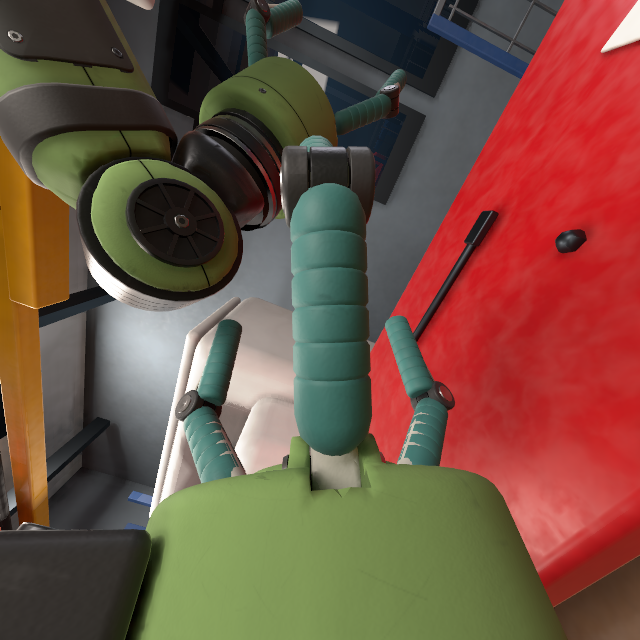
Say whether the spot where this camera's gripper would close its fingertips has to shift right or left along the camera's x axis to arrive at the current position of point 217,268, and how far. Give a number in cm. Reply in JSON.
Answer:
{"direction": "left", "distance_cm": 4.6}

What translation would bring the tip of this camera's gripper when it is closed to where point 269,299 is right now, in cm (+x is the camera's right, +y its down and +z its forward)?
(-55.7, -20.9, 260.4)

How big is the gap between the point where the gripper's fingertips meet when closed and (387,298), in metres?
2.650

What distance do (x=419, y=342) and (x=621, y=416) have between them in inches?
17.20

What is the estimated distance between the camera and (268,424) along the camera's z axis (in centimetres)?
129.2

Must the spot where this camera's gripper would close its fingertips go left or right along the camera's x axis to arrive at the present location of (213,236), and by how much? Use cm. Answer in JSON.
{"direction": "left", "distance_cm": 4.6}

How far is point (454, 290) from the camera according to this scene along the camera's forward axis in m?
0.619

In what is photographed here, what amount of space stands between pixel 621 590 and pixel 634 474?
1.042m

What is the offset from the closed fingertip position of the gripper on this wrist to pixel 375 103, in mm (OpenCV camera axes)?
(42, -136, 45)

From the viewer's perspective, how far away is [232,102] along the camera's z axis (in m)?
0.138

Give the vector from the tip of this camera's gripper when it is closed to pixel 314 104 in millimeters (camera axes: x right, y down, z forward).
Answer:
(-1, -115, 23)

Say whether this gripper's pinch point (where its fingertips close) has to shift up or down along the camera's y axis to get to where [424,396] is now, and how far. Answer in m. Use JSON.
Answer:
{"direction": "down", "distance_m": 0.055}

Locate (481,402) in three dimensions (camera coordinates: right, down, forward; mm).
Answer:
(276, 141, 421)

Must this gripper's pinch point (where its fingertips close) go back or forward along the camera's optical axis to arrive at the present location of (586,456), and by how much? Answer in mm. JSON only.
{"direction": "forward", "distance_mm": 138}

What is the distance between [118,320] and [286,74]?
11.969 ft

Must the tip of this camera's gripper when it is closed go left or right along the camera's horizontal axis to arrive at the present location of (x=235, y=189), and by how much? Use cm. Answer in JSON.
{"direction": "left", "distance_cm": 4.1}

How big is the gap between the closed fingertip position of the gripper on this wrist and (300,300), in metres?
0.090

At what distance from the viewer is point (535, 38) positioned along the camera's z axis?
1.859 meters

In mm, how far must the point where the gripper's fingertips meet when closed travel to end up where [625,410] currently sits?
355

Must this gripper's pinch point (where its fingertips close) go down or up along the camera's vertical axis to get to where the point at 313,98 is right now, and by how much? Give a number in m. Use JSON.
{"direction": "up", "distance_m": 0.119}
